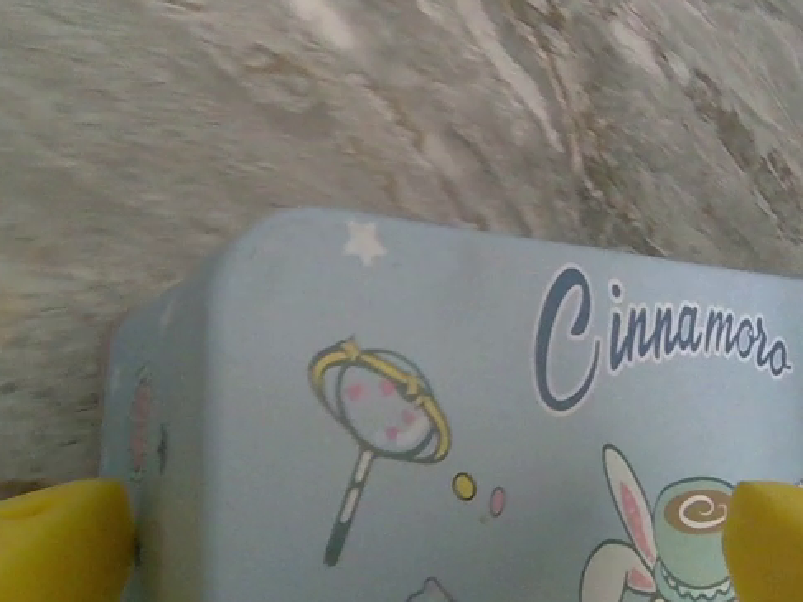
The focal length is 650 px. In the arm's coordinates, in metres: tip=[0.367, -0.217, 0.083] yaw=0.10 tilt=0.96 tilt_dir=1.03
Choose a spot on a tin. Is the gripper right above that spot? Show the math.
Tin: at (510, 424)
Where the gripper would land: (420, 513)
Error right in the image ≈ 0.009 m
Error up in the image ≈ 0.012 m
Image right, in the arm's axes = (cos(yaw), sin(yaw)) = (cos(0.10), sin(0.10)) = (0.995, 0.100)
Image up, in the arm's axes = (-sin(yaw), cos(yaw)) = (-0.100, 0.995)
Move = error right * image right + error up * image up = 0.009 * (0.995, 0.100) + 0.012 * (-0.100, 0.995) = (0.008, 0.013) m
Target = tip + move = (0.367, -0.217) + (0.008, 0.013) = (0.375, -0.204) m
Length of the move = sqrt(0.008^2 + 0.013^2) = 0.015 m
Lined up (within 0.02 m)? 0.015 < 0.02, so yes
